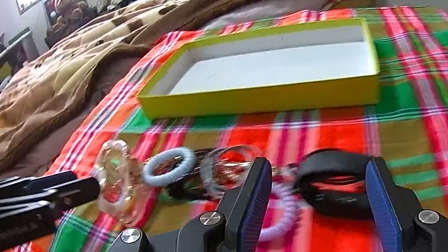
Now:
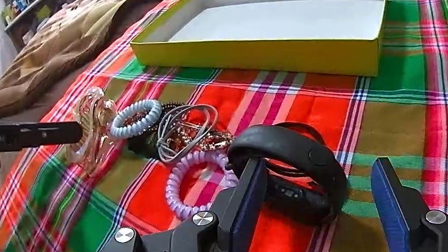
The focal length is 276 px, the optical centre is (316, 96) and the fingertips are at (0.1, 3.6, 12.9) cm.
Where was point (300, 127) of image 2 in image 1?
[332, 150]
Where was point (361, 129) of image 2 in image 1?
[381, 143]
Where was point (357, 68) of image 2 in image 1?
[362, 99]
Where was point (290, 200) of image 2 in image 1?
[346, 205]
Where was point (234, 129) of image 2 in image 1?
[273, 162]
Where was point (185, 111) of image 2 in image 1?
[222, 153]
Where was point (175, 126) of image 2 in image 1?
[217, 167]
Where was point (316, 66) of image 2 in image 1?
[326, 102]
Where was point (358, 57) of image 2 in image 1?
[364, 90]
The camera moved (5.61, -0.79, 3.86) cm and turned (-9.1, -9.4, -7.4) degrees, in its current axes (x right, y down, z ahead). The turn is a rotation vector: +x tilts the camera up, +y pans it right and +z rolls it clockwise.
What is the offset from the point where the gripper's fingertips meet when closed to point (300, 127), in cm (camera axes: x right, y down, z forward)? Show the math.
Same point in image 1: (332, 150)
Lens distortion: small
With the camera's turn undone = (332, 150) rotated by (9.1, 9.4, 7.4) degrees = (373, 111)
Disparity in x = 373 − 300 = 73 px
Pixels from centre = 373 − 316 = 57 px
Depth = (focal length × move right − pixels from centre × move ahead) ÷ disparity = (276 × 5.61 − 57 × 3.86) ÷ 73 = (1548.36 − 220.02) ÷ 73 = 1328.34 ÷ 73 = 18.2 cm
Right of the camera = (x − centre x) × depth ÷ focal length = (300 − 316) × 18.2 ÷ 276 = -1.1 cm
Down from the camera = (y − centre y) × depth ÷ focal length = (127 − 96) × 18.2 ÷ 276 = 2.0 cm
Offset = (right, down, depth) − fingertips = (-1.1, 2.0, 18.2) − (0.1, 3.6, 12.9) = (-1.2, -1.6, 5.3) cm
Between the fingers? no
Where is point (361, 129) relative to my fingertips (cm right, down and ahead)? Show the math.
Same point in image 1: (381, 143)
Lens distortion: small
With the camera's turn undone = (381, 143) rotated by (9.1, 9.4, 7.4) degrees = (425, 111)
Disparity in x = 425 − 361 = 64 px
Pixels from centre = 425 − 316 = 109 px
Depth = (focal length × move right − pixels from centre × move ahead) ÷ disparity = (276 × 5.61 − 109 × 3.86) ÷ 64 = (1548.36 − 420.74) ÷ 64 = 1127.62 ÷ 64 = 17.6 cm
Right of the camera = (x − centre x) × depth ÷ focal length = (361 − 316) × 17.6 ÷ 276 = 2.9 cm
Down from the camera = (y − centre y) × depth ÷ focal length = (129 − 96) × 17.6 ÷ 276 = 2.1 cm
Offset = (right, down, depth) − fingertips = (2.9, 2.1, 17.6) − (0.1, 3.6, 12.9) = (2.8, -1.5, 4.7) cm
Between the fingers? no
